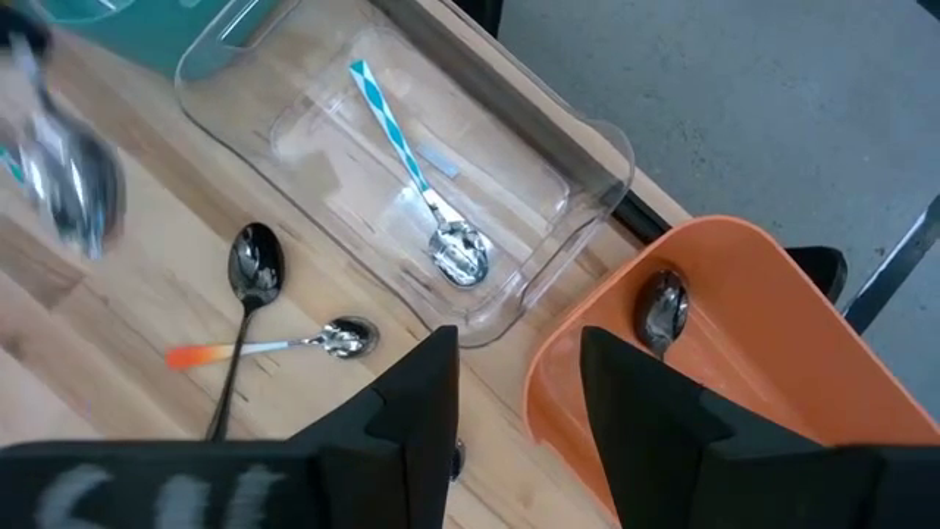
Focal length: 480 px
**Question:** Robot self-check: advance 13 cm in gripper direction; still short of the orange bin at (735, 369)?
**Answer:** Yes

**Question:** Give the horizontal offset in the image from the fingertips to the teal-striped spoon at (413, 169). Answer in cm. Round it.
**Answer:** 6 cm to the left

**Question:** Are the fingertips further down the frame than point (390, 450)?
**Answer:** No

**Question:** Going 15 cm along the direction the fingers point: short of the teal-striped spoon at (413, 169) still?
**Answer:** Yes

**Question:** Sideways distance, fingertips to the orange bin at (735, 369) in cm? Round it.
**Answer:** 20 cm to the right

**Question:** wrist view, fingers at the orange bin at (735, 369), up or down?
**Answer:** Down

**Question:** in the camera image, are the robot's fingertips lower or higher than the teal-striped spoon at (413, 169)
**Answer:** Lower

